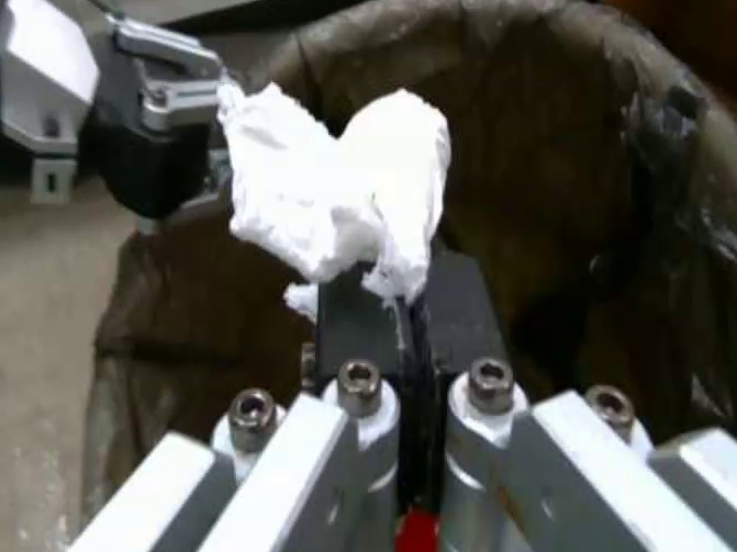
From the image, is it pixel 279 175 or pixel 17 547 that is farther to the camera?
pixel 17 547

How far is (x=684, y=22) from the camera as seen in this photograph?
1309 mm

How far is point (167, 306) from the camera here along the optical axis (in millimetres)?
203

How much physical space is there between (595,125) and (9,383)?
2.344 ft

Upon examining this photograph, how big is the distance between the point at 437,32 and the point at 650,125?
0.09 metres

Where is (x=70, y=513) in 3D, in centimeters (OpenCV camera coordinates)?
(-33.0, 19.7, 57.8)

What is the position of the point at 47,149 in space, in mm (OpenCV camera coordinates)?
(-103, -30, 164)

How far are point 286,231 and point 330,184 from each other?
1.2cm

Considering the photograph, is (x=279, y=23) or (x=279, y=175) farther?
(x=279, y=23)

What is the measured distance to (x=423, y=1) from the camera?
21.6 cm

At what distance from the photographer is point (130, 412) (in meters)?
0.18

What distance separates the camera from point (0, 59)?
15.0cm

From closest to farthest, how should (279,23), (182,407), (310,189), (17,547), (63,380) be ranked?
(310,189) → (182,407) → (17,547) → (63,380) → (279,23)

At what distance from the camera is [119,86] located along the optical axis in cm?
17.4

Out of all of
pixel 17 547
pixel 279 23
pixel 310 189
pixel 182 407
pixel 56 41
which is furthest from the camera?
pixel 279 23

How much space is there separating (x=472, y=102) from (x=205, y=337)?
14.0 cm

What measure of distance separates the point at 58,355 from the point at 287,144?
70.2 cm

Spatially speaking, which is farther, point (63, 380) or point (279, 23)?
point (279, 23)

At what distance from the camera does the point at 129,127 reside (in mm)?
168

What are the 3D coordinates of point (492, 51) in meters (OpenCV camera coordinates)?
(0.051, -0.070, 0.220)

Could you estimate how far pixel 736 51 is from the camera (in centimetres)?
122.3

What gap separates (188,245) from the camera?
20.2 centimetres

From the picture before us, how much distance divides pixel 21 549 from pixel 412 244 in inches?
24.34
